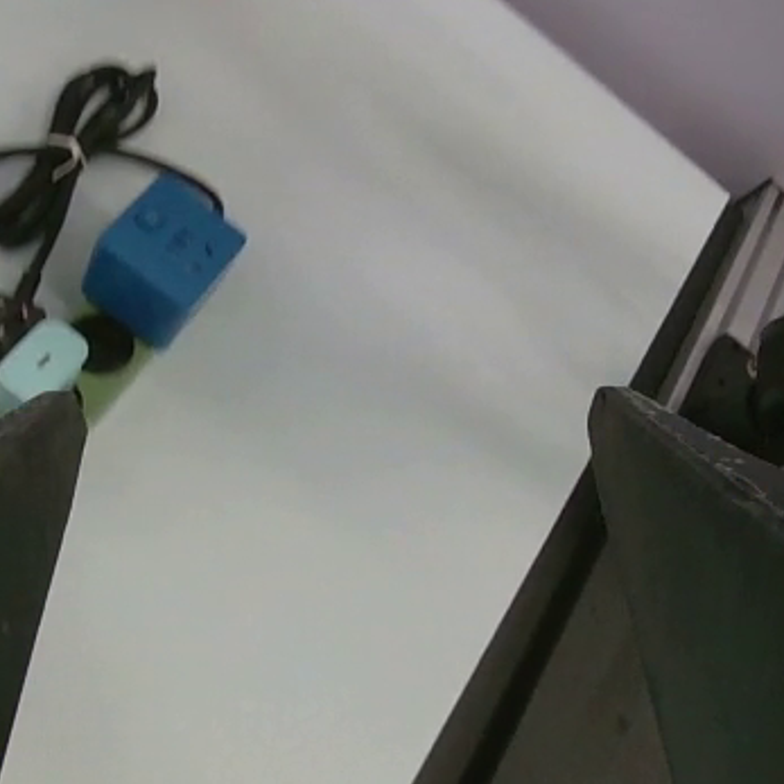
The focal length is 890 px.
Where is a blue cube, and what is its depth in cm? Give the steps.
Pixel: (166, 249)
Edges: (115, 318), (204, 199)
Apparent size = √((204 - 115)² + (318 - 199)²) = 149 px
Physical size ≈ 8.2 cm
Depth = focal length · physical size / apparent size = 890 · 8.2 / 149 = 49.0 cm
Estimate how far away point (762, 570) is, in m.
0.090
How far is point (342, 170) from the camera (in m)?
0.642
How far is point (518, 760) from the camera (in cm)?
48.8
